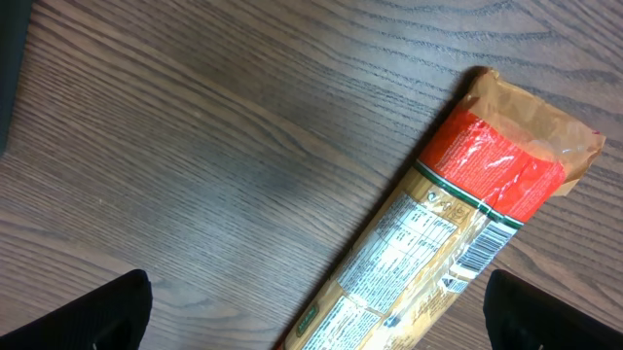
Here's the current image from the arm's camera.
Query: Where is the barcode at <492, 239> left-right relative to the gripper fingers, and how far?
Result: Probably 116 mm to the right.
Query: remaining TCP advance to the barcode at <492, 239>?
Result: Around 93 mm to go.
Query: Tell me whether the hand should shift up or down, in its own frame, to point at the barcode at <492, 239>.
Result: Move down.
